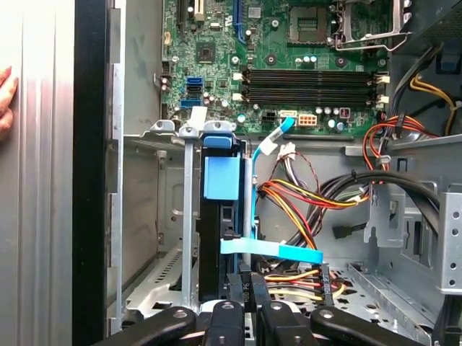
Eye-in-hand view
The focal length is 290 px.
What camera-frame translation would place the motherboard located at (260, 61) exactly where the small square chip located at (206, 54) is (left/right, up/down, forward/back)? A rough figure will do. Left: 6 centimetres; up: 1 centimetre; forward: 0 centimetres
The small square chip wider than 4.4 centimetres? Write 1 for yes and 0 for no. 0
